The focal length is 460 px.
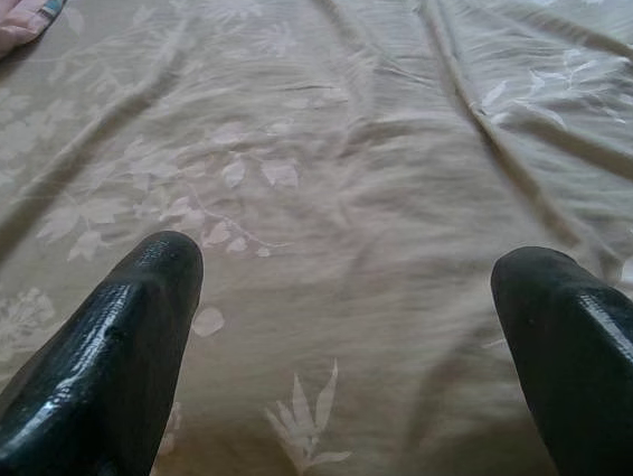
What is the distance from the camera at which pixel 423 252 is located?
1.100ft

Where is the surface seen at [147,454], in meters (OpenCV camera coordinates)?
(-0.028, 0.036, 0.073)

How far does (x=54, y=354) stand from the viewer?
60mm

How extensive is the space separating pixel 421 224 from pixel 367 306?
0.082 metres

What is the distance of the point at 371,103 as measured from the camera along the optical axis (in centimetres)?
43.8

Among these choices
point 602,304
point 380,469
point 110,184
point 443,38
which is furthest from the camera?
point 443,38

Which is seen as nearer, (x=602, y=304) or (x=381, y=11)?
(x=602, y=304)

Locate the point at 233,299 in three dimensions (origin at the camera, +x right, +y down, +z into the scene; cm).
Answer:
(-6.1, 4.5, 32.6)

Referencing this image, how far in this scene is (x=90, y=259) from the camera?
14.05 inches

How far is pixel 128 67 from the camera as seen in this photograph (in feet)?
1.671

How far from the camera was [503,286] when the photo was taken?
100 millimetres

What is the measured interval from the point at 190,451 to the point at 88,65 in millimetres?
449

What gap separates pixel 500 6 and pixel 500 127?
0.223m

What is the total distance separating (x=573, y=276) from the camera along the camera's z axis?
3.15 inches

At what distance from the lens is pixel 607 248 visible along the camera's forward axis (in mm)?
322

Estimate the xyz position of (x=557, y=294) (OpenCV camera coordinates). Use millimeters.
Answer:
(42, 10, 78)

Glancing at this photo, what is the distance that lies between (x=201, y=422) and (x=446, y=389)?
15.6cm

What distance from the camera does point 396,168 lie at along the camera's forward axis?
38.7cm

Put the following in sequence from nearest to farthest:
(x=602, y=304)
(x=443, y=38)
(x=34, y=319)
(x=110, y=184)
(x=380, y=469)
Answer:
(x=602, y=304) < (x=380, y=469) < (x=34, y=319) < (x=110, y=184) < (x=443, y=38)

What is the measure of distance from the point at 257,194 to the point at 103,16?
390 millimetres

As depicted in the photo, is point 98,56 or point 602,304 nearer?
point 602,304

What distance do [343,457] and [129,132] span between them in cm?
35.5

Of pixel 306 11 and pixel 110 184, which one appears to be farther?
pixel 306 11
